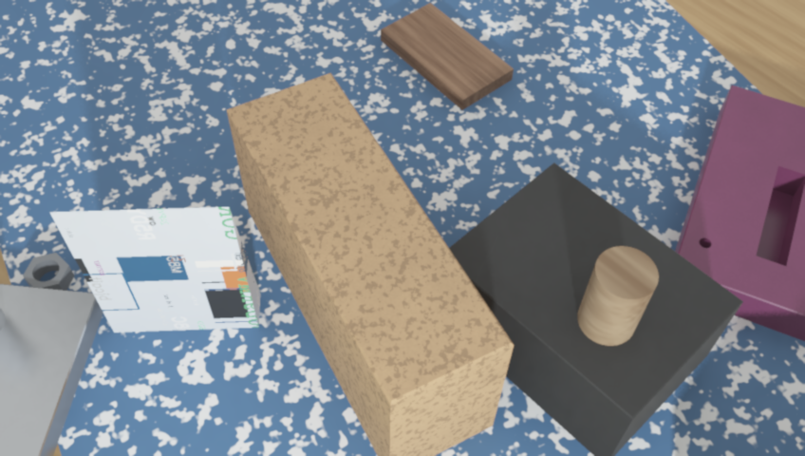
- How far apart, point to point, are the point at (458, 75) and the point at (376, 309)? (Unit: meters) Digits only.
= 0.183
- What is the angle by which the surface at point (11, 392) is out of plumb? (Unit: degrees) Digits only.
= 90
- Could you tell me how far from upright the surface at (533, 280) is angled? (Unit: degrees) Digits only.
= 90
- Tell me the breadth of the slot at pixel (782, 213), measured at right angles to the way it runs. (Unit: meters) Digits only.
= 0.012
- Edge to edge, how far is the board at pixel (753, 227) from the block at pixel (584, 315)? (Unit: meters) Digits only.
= 0.013
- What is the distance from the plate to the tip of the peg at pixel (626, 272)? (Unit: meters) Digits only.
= 0.032
